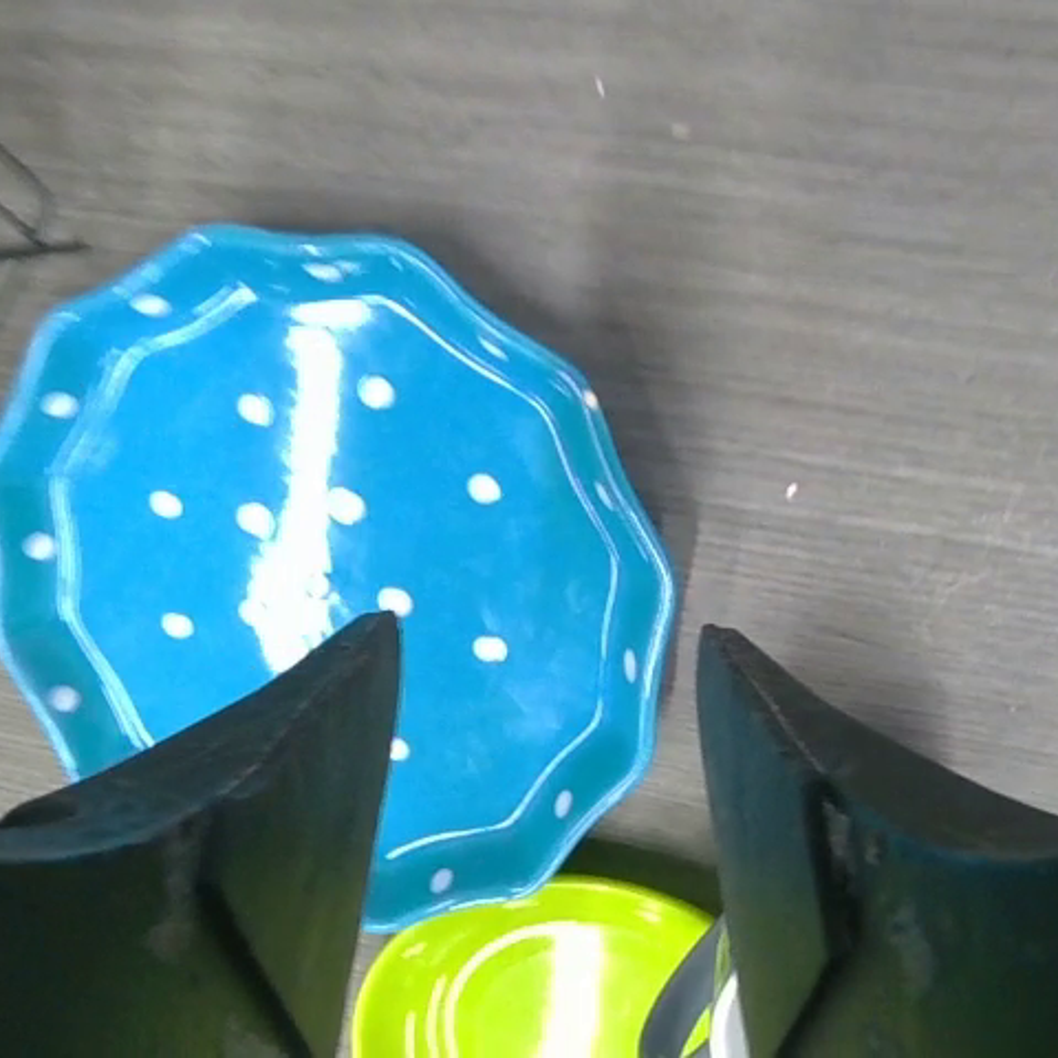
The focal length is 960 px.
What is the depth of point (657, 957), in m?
0.280
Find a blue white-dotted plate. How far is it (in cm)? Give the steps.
Pixel: (292, 452)
Edge pixels: (14, 394), (654, 722)
Span in the image = sqrt((654 - 14)^2 + (722 - 394)^2) = 719 px
Actual span ≈ 18.9 cm
Distance = focal length * actual span / span in the image = 960 * 18.9 / 719 = 25.2 cm
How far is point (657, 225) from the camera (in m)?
0.230
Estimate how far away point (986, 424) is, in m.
0.228
